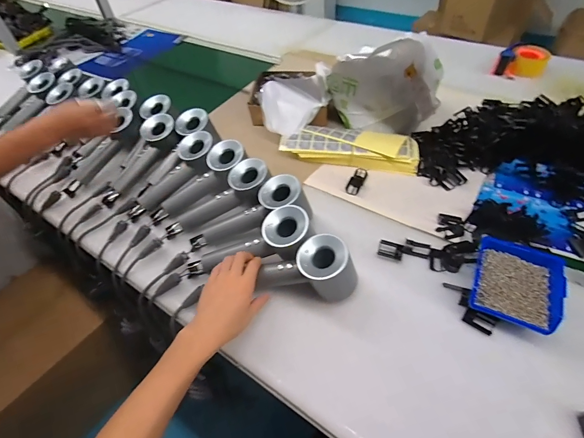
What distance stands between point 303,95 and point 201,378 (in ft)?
2.33

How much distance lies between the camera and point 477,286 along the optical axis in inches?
19.44

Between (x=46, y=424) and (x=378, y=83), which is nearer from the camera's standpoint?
(x=378, y=83)

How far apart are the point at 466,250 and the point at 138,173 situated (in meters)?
0.71

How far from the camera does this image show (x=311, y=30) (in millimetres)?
1460

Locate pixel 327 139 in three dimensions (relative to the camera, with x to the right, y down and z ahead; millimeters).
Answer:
(85, -193, 780)

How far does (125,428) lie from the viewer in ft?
1.13

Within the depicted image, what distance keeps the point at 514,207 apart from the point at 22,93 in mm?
1360

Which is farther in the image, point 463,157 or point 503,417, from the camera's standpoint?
point 463,157

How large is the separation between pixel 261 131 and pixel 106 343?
0.79 metres

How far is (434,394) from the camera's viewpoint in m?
0.46

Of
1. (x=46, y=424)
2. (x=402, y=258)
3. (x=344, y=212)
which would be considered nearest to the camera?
(x=402, y=258)

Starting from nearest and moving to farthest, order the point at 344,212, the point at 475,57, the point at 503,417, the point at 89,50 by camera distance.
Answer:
the point at 503,417, the point at 344,212, the point at 475,57, the point at 89,50

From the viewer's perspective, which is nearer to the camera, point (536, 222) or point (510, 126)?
point (536, 222)

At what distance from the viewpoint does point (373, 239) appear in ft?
1.97

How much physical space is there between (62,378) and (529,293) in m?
1.13

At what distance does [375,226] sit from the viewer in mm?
618

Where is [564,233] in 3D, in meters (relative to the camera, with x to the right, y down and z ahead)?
(0.520, 0.027, 0.615)

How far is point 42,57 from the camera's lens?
1327 millimetres

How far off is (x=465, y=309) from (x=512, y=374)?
10.0 centimetres

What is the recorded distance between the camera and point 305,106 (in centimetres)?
83.6

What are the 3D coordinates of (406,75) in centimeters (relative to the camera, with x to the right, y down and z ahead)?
(25.8, -32.4, 72.7)

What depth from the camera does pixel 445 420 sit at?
44.2 centimetres
